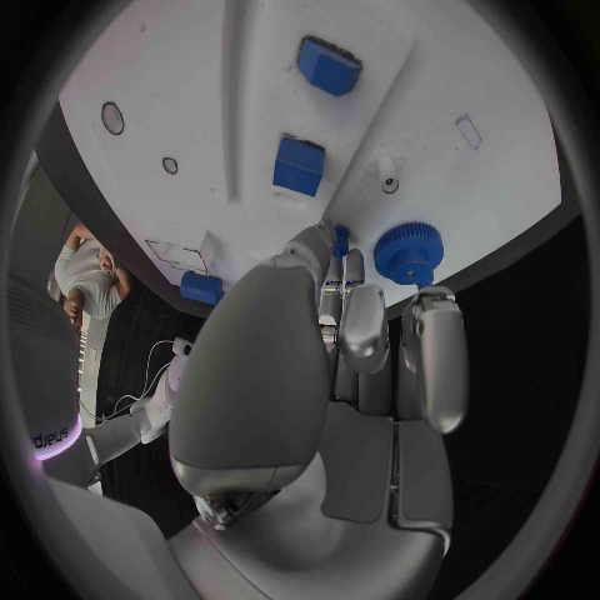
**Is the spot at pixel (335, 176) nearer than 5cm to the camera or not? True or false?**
false

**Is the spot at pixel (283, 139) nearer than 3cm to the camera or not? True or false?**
false

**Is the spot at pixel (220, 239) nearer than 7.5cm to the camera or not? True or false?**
false

